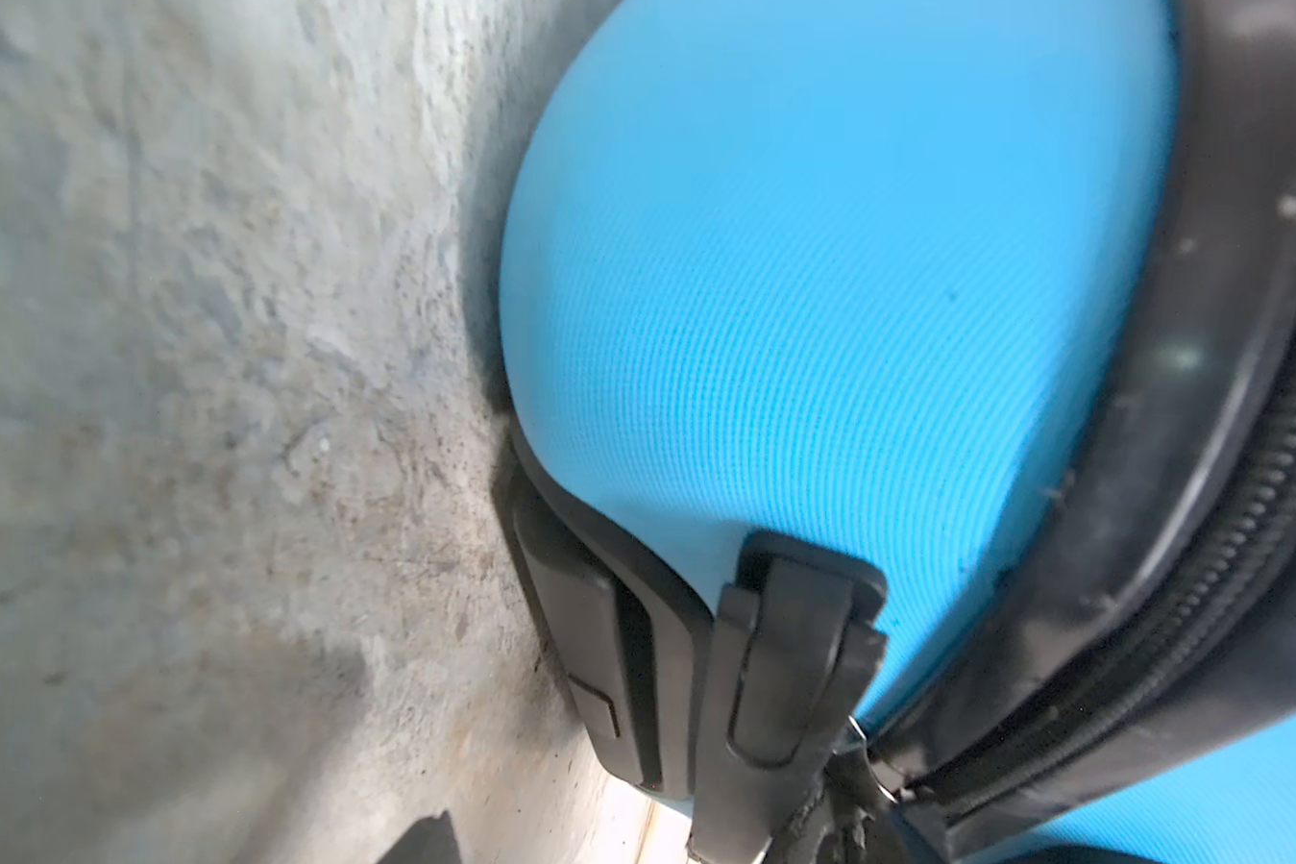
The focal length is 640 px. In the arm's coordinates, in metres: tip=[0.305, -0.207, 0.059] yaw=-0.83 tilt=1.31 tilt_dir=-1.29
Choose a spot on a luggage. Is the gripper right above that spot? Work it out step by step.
Luggage: at (1052, 283)
Spot straight below the gripper: (374, 749)
Offset right in the image ~ 0.054 m
Offset up in the image ~ 0.060 m
Image right, in the arm's axes = (cos(yaw), sin(yaw)) = (cos(-0.83), sin(-0.83)) = (0.675, -0.738)
Image up, in the arm's axes = (-sin(yaw), cos(yaw)) = (0.738, 0.675)
Move = offset right * image right + offset up * image up = 0.054 * (0.675, -0.738) + 0.060 * (0.738, 0.675) = (0.081, 0.001) m
New position = tip + move = (0.305, -0.207) + (0.081, 0.001) = (0.386, -0.206) m
Length of the move = sqrt(0.081**2 + 0.001**2) = 0.081 m
Lined up (within 0.02 m)? 0.081 >= 0.02, so no
